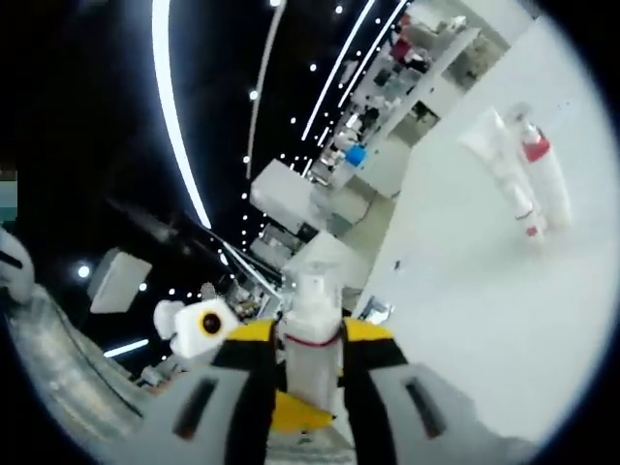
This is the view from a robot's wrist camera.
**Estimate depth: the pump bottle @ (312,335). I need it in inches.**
roughly 3.9 inches

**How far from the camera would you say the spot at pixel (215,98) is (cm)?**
roughly 202.7 centimeters

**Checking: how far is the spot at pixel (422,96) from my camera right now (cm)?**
roughly 149.6 centimeters

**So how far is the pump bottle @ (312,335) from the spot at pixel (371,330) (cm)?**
roughly 3.2 centimeters

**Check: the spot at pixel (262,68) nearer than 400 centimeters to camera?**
yes

